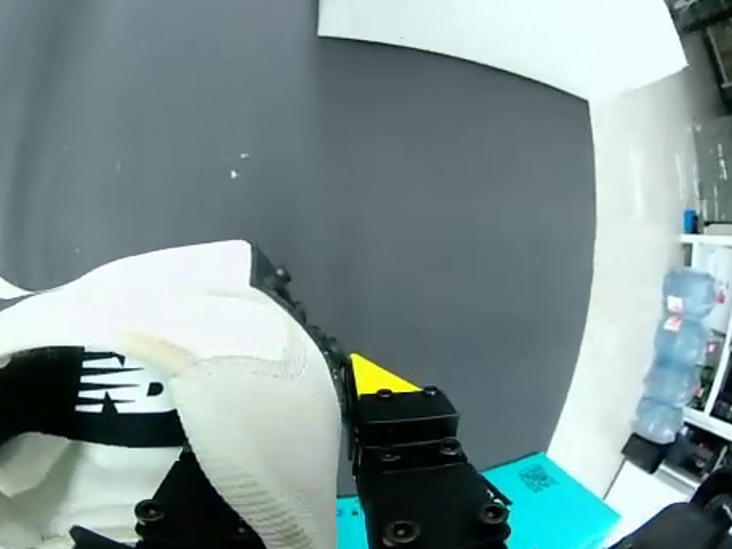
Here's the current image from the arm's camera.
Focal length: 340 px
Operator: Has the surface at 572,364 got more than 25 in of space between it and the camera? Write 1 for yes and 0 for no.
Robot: 0
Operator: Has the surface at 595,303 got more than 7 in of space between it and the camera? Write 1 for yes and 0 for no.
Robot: 1
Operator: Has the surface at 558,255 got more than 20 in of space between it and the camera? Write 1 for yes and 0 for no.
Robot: 0
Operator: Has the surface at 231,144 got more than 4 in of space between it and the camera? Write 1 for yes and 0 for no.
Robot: 1
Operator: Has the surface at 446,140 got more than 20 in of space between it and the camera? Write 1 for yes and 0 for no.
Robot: 0
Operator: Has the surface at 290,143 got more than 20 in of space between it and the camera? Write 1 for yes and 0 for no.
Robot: 0
